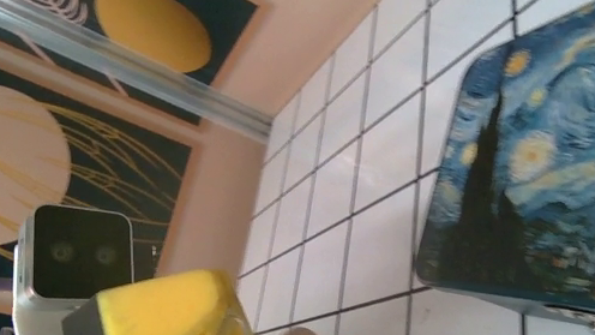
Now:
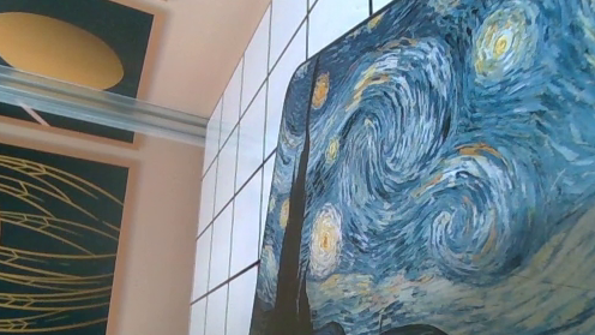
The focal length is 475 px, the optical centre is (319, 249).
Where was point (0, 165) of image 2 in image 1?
[78, 122]
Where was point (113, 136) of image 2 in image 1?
[182, 116]
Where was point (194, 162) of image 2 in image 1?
[252, 155]
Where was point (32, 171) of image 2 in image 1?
[106, 133]
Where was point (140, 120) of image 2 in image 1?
[210, 107]
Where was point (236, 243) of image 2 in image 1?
[316, 208]
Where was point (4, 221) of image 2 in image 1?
[73, 173]
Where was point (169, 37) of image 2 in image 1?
[264, 30]
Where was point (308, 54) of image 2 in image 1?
[428, 38]
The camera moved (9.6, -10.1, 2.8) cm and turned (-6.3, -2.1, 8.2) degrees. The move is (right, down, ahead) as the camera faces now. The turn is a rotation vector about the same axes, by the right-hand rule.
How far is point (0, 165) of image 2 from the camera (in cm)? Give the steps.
Same point in image 1: (78, 122)
Lens distortion: small
With the camera's turn undone = (78, 122) rotated by (6.3, 2.1, -8.2) degrees = (73, 103)
Shift in x = 73 - 0 = 73 px
Pixels from centre = 73 - 319 = -246 px
Depth = (focal length * move right - pixels from centre * move ahead) / shift = (475 * 9.6 - (-246) * 2.8) / 73 = (4560 - (-688.8)) / 73 = 5248.8 / 73 = 71.9 cm
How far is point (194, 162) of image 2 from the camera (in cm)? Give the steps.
Same point in image 1: (252, 155)
Lens distortion: small
With the camera's turn undone = (252, 155) rotated by (6.3, 2.1, -8.2) degrees = (251, 110)
Shift in x = 251 - 194 = 57 px
Pixels from centre = 251 - 319 = -68 px
Depth = (focal length * move right - pixels from centre * move ahead) / shift = (475 * 9.6 - (-68) * 2.8) / 57 = (4560 - (-190.4)) / 57 = 4750.4 / 57 = 83.3 cm
